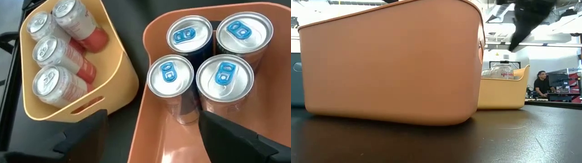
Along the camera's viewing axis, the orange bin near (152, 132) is 28.5 cm out.
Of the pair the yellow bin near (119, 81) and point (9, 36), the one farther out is point (9, 36).
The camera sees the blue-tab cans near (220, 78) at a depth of 18.1 cm.
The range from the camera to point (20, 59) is 54.5 cm.
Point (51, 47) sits 31.6 cm from the camera.
